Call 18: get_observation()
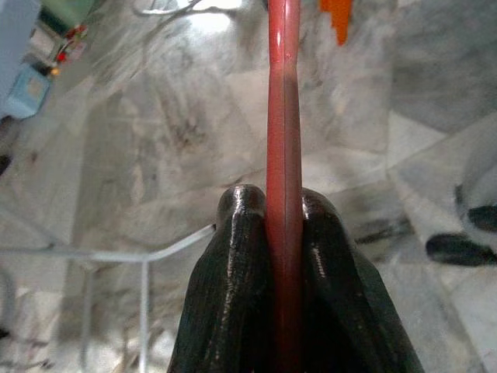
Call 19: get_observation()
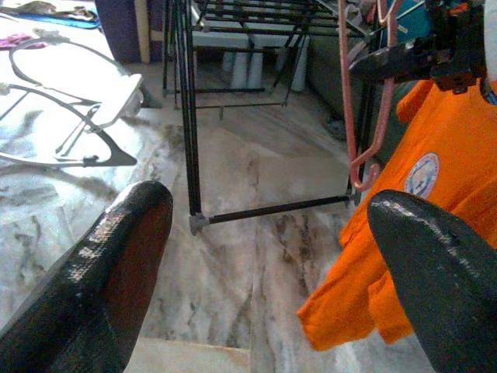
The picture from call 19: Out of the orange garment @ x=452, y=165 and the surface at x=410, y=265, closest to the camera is the surface at x=410, y=265.
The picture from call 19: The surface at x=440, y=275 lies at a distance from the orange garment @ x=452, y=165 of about 43.0 cm.
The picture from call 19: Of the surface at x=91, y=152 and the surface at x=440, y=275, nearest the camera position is the surface at x=440, y=275.
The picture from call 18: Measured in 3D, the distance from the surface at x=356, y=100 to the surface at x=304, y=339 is 99.1 cm.
